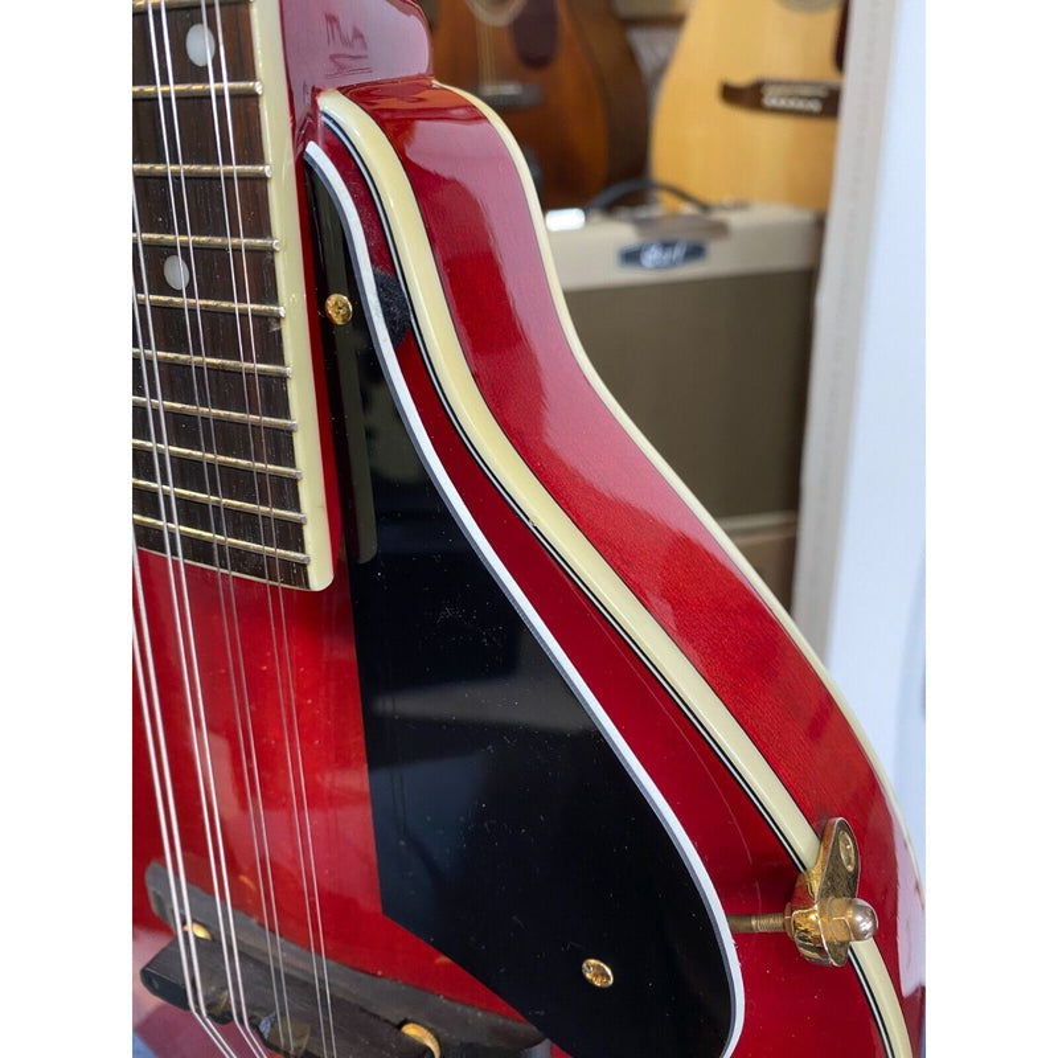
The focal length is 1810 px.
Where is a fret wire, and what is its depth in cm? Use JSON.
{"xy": [221, 540], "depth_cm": 34.5}
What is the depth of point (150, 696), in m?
0.370
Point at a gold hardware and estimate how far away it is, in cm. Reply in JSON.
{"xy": [821, 903], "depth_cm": 32.3}
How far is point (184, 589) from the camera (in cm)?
35.2
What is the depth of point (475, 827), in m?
0.350
